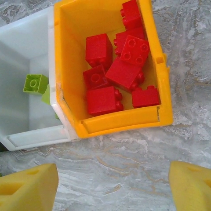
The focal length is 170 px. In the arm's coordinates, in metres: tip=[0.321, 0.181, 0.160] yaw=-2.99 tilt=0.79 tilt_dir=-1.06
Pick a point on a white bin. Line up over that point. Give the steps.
White bin: pixel (18, 52)
Where the gripper would land: (150, 161)
Offset right in the picture: about -0.207 m
Offset up in the picture: about 0.186 m
Picture right, in the arm's axes = (cos(yaw), sin(yaw)) = (cos(-2.99), sin(-2.99)) = (-0.989, -0.151)
Picture up, in the arm's axes = (-sin(yaw), cos(yaw)) = (0.151, -0.989)
Move = offset right * picture right + offset up * picture up = -0.207 * (-0.989, -0.151) + 0.186 * (0.151, -0.989) = (0.233, -0.153) m
Goal = tip + move = (0.321, 0.181) + (0.233, -0.153) = (0.554, 0.028) m
Length of the move = sqrt(0.233^2 + (-0.153)^2) = 0.279 m
Already lined up (within 0.02 m)? 0.279 >= 0.02, so no
